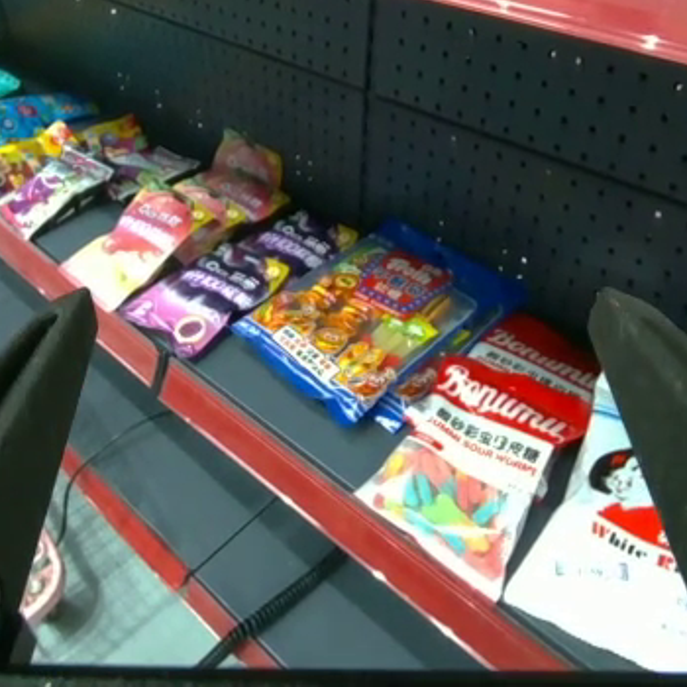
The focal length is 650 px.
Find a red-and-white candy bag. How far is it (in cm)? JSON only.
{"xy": [456, 481], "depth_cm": 50.5}
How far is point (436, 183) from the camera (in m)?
0.68
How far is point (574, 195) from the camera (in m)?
0.58
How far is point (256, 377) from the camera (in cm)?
60.8
